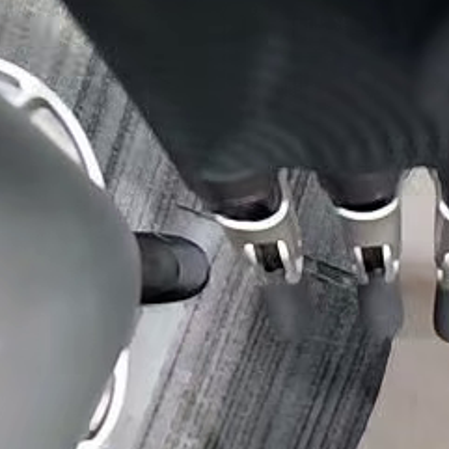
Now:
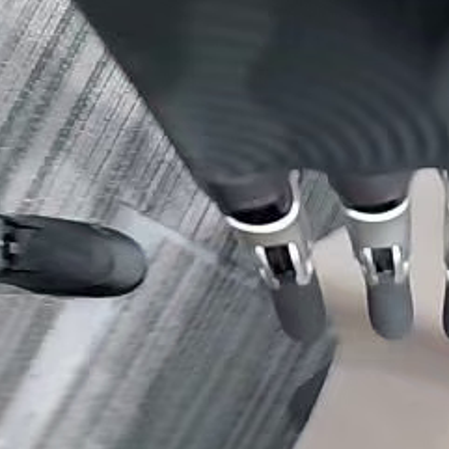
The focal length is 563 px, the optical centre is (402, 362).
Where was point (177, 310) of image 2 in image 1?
[244, 304]
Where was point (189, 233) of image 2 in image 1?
hidden
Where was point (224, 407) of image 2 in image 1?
[301, 391]
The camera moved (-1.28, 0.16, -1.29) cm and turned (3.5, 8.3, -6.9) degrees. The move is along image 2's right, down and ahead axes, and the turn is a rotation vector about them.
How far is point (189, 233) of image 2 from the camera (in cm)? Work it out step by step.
In image 1: hidden, so can't triangulate
Estimated depth ≈ 58.2 cm
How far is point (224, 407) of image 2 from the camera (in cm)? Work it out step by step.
In image 1: (301, 391)
Lens distortion: small
Corrected for the turn = (301, 391) rotated by (-3.5, -8.3, 6.9) degrees = (208, 409)
Parallax in x = 208 - 224 = -16 px
Pixels from centre = 208 - 402 = -194 px
Depth = (focal length × move right - pixels from centre × move ahead) / parallax = (563 × (-1.28) - (-194) × (-1.29)) / (-16) = (-720.64 - 250.26) / (-16) = -970.9 / (-16) = 60.7 cm
